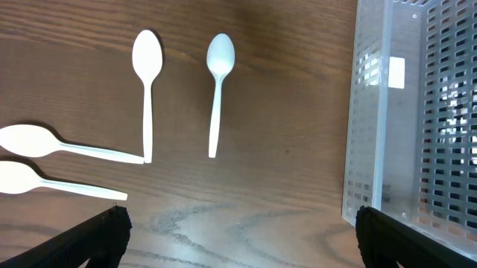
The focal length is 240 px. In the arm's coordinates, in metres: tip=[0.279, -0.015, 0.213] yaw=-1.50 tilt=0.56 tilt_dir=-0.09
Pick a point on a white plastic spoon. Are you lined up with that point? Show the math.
White plastic spoon: pixel (20, 179)
Where the gripper would land: (222, 175)
Gap right in the image ≈ -0.244 m
Gap up in the image ≈ -0.007 m
Image right, in the arm's axes = (cos(yaw), sin(yaw)) = (cos(-1.50), sin(-1.50)) = (0.071, -0.997)
Image up, in the arm's axes = (-sin(yaw), cos(yaw)) = (0.997, 0.071)
Move = gap right * image right + gap up * image up = -0.244 * (0.071, -0.997) + (-0.007) * (0.997, 0.071) = (-0.024, 0.243) m
Goal = tip + move = (0.279, -0.015) + (-0.024, 0.243) = (0.255, 0.228) m
Distance to move = sqrt((-0.024)^2 + 0.243^2) = 0.244 m
Lined up (within 0.02 m)? 0.244 >= 0.02, so no
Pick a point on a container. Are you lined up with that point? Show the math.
Container: pixel (411, 168)
Where the gripper would land: (222, 175)
Gap right in the image ≈ 0.269 m
Gap up in the image ≈ 0.012 m
Image right, in the arm's axes = (cos(yaw), sin(yaw)) = (cos(-1.50), sin(-1.50)) = (0.071, -0.997)
Image up, in the arm's axes = (-sin(yaw), cos(yaw)) = (0.997, 0.071)
Move = gap right * image right + gap up * image up = 0.269 * (0.071, -0.997) + 0.012 * (0.997, 0.071) = (0.031, -0.267) m
Goal = tip + move = (0.279, -0.015) + (0.031, -0.267) = (0.310, -0.282) m
Distance to move = sqrt(0.031^2 + (-0.267)^2) = 0.269 m
Lined up (within 0.02 m)? 0.269 >= 0.02, so no
